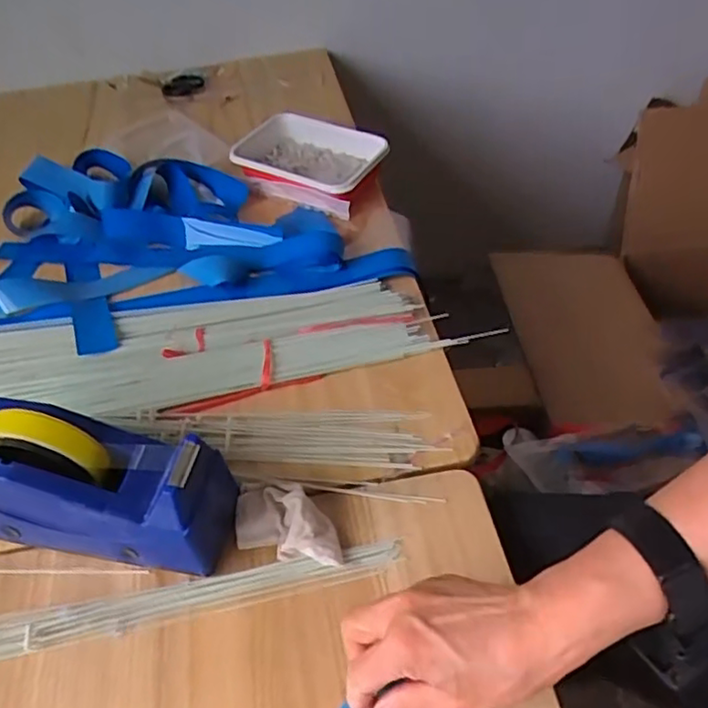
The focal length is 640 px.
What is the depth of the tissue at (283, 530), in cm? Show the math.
Edge pixels: (235, 531), (337, 531)
Real size ≈ 7.4 cm
Size in pixels = 337 − 235 = 102 px
Depth = focal length × real size / size in pixels = 640 × 7.4 / 102 = 46.4 cm
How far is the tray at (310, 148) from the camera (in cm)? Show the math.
Edge pixels: (244, 136), (373, 169)
Real size ≈ 16.0 cm
Size in pixels = √((373 − 244)² + (169 − 136)²) = 133 px
Depth = focal length × real size / size in pixels = 640 × 16.0 / 133 = 77.0 cm
